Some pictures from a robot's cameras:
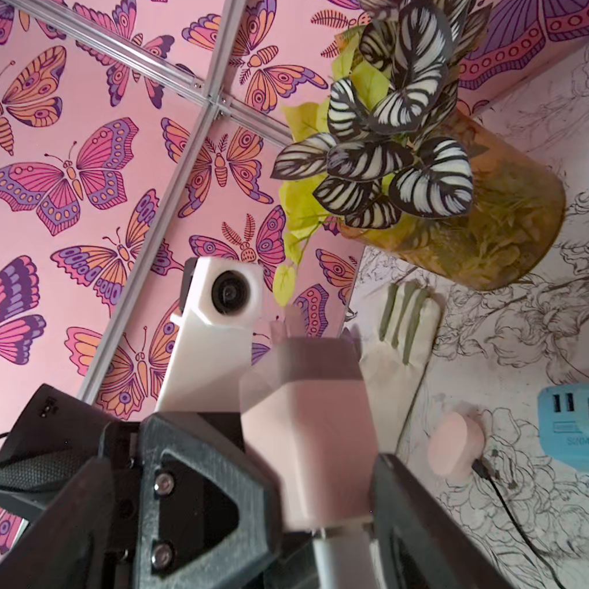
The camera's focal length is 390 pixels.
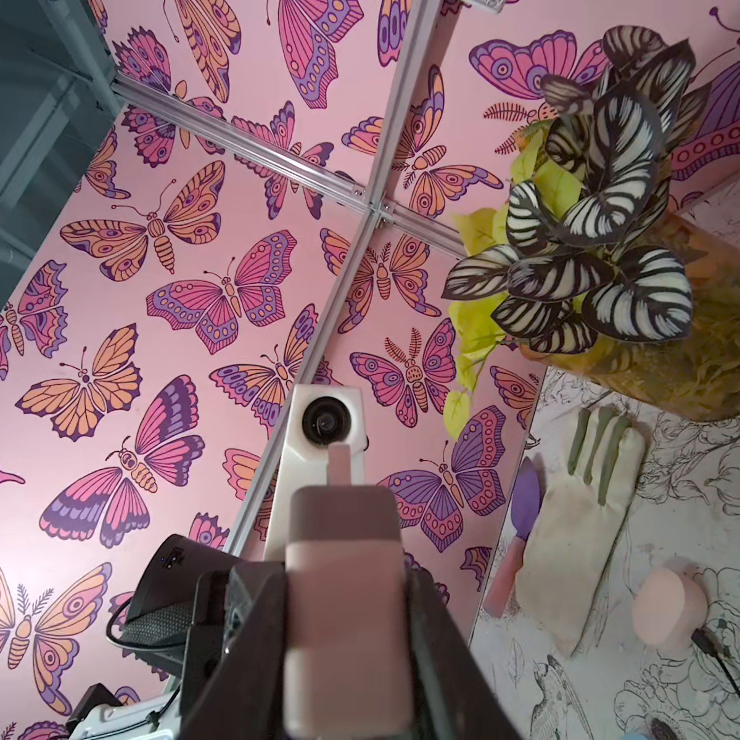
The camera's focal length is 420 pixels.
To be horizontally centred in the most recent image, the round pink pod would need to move left.
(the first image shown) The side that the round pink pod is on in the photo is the right.
